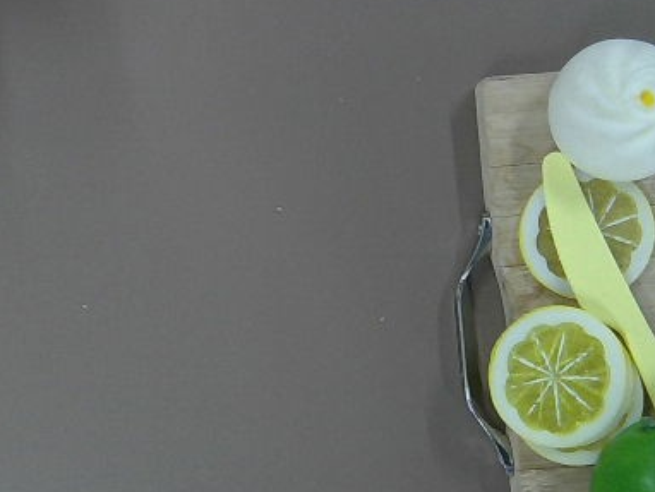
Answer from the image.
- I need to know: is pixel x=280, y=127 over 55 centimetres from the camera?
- no
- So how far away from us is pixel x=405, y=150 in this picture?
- approximately 37.1 centimetres
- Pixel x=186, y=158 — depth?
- approximately 36.8 centimetres
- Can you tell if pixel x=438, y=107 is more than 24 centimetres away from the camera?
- yes
